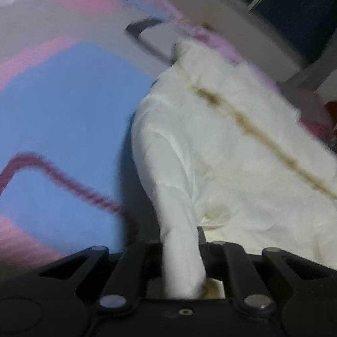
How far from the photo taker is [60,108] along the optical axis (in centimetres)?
19.0

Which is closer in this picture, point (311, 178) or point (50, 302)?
point (50, 302)

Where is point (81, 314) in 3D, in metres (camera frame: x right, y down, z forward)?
(-0.023, 0.037, 0.052)

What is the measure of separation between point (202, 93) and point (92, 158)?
0.649 feet

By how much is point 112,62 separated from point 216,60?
8.26 inches

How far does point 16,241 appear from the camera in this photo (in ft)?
0.376

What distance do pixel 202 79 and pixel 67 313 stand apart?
1.106ft

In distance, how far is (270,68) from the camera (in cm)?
186.5

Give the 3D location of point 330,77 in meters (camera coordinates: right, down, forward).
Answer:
(1.452, -0.844, 1.764)

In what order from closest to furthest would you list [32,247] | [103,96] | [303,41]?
[32,247], [103,96], [303,41]

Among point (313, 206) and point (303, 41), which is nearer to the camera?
point (313, 206)

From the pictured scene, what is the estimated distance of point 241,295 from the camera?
6.1cm

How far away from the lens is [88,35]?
292 millimetres

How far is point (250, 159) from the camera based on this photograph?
0.296 meters

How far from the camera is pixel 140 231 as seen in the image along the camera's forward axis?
0.170 meters

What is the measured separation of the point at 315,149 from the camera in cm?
42.9

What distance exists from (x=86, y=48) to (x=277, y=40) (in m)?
1.987

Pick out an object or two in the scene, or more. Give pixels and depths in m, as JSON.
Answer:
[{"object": "patterned sheet", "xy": [36, 120], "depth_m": 0.169}, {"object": "cream padded jacket", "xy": [245, 146], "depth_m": 0.305}]
